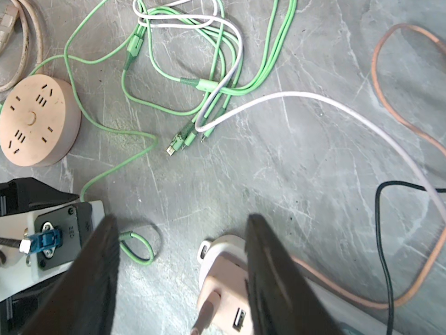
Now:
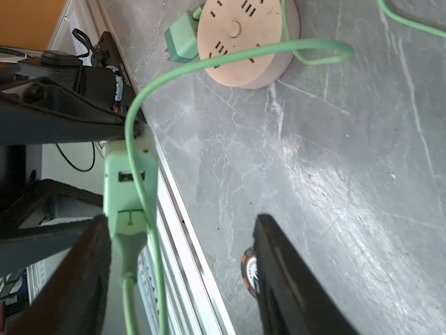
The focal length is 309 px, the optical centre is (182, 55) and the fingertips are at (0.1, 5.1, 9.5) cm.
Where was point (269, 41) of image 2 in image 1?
[57, 124]
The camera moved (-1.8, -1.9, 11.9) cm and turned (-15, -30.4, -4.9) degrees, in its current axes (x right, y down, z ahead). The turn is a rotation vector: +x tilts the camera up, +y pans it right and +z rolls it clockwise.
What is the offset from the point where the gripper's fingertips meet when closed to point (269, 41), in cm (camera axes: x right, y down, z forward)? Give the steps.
Same point in image 1: (57, 124)
Lens distortion: small
With the camera's turn undone = (57, 124) rotated by (15, 30.4, 4.9) degrees = (227, 35)
Shift in x = 227 - 269 = -42 px
Pixels from centre = 227 - 182 = 45 px
Depth = (focal length × move right - pixels from centre × move ahead) / shift = (309 × (-1.8) - 45 × 11.9) / (-42) = (-556.2 - 535.5) / (-42) = -1091.7 / (-42) = 26.0 cm
Right of the camera = (x - centre x) × depth / focal length = (269 - 182) × 26.0 / 309 = 7.3 cm
Down from the camera = (y - centre y) × depth / focal length = (41 - 55) × 26.0 / 309 = -1.2 cm
From the fingertips = (right, down, depth) - fingertips = (7.3, -1.2, 26.0) - (0.1, 5.1, 9.5) = (7.2, -6.3, 16.5) cm
Is that point where the fingertips would close? no
